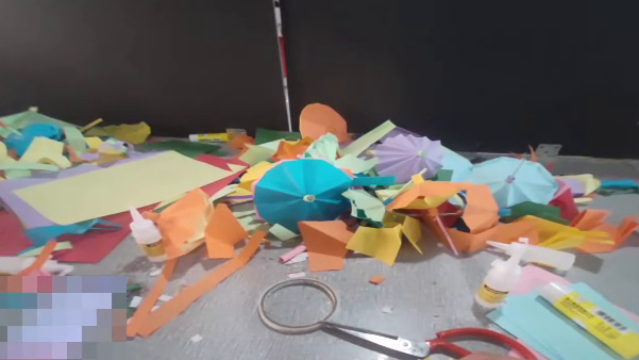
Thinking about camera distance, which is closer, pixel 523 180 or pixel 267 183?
pixel 267 183

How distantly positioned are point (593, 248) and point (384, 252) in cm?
29.2

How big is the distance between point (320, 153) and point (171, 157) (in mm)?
378

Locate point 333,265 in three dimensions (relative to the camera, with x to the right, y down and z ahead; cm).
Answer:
(1.8, 14.2, 41.5)

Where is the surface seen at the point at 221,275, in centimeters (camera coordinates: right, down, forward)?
(-12.1, 15.4, 40.5)

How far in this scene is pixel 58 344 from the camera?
1.005 feet

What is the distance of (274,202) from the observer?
46.4 cm

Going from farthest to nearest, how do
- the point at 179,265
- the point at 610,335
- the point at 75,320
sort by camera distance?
the point at 179,265 → the point at 75,320 → the point at 610,335

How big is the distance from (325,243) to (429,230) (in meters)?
0.17

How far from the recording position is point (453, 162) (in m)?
0.63

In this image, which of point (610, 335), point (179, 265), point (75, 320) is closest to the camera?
point (610, 335)

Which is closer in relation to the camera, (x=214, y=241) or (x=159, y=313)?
(x=159, y=313)

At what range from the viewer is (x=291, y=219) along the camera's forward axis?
46.5 cm

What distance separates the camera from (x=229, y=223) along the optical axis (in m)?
0.45

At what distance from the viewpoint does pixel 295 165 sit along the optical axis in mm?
475

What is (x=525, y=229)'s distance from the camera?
0.45 meters

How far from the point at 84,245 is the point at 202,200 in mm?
196

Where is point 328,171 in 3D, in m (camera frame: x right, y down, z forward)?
(0.013, -0.013, 0.483)

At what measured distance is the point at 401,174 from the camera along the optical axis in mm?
571

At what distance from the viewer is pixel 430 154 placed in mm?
589

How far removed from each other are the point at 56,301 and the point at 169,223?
14.8 cm

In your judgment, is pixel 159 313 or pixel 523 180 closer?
pixel 159 313

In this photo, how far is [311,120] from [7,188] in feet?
1.86
